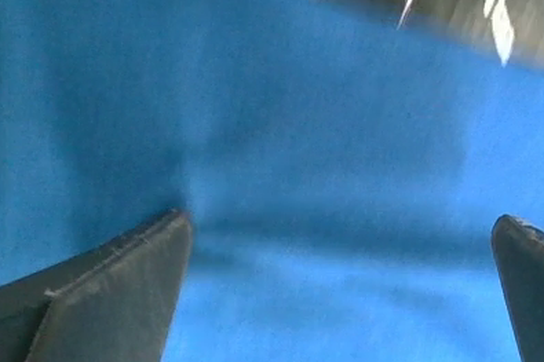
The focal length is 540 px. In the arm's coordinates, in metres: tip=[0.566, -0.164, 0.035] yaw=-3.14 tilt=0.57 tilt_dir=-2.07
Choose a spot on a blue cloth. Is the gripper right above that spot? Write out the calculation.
Blue cloth: at (94, 88)
Going straight down, the gripper lands at: (330, 210)
Offset right in the picture ~ -0.059 m
Offset up in the picture ~ 0.040 m
Picture right, in the arm's axes = (cos(yaw), sin(yaw)) = (cos(-3.14), sin(-3.14)) = (-1.000, -0.002)
Picture up, in the arm's axes = (-sin(yaw), cos(yaw)) = (0.002, -1.000)
Move = offset right * picture right + offset up * picture up = -0.059 * (-1.000, -0.002) + 0.040 * (0.002, -1.000) = (0.059, -0.040) m
Target = tip + move = (0.566, -0.164) + (0.059, -0.040) = (0.625, -0.204) m
Distance to move = sqrt(0.059**2 + (-0.040)**2) = 0.071 m
Lined up (within 0.02 m)? 0.071 >= 0.02, so no
